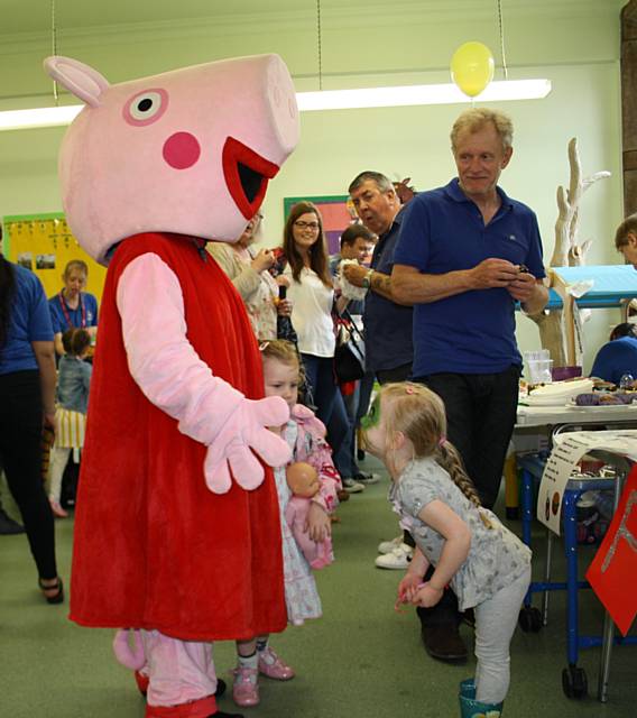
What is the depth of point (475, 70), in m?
5.285
